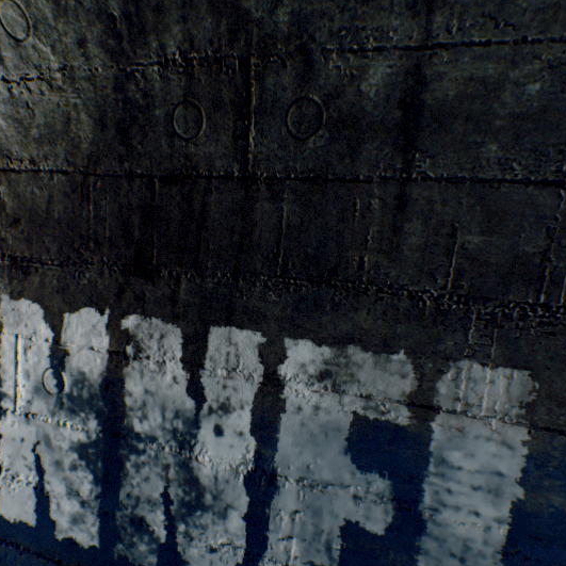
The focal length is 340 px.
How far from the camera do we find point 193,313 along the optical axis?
120 cm

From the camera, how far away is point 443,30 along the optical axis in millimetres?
931

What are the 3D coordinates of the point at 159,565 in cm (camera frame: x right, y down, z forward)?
(-49, 112, 125)

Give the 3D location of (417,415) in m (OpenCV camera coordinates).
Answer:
(0.41, 0.41, 1.06)

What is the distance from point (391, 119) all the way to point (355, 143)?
0.11 meters

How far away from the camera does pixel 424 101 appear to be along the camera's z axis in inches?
39.2

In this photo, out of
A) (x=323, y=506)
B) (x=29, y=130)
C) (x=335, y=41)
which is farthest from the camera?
(x=29, y=130)

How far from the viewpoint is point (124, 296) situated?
126cm

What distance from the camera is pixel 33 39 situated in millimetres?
1154

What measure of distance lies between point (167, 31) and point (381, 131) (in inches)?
27.9

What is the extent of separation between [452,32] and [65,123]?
126 centimetres

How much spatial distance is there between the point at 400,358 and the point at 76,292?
4.00 ft

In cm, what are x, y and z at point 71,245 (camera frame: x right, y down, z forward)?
(-83, -14, 130)

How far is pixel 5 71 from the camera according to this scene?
122 cm

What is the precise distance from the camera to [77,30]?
1.11 metres

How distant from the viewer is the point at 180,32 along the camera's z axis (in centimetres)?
105

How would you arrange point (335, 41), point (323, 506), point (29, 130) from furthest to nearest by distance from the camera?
1. point (29, 130)
2. point (323, 506)
3. point (335, 41)

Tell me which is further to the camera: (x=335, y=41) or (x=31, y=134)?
(x=31, y=134)

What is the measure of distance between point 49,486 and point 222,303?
3.73ft

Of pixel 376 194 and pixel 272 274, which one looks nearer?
pixel 376 194

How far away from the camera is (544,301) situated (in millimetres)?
996

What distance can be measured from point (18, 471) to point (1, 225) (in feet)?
3.51

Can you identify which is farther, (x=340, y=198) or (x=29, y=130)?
(x=29, y=130)
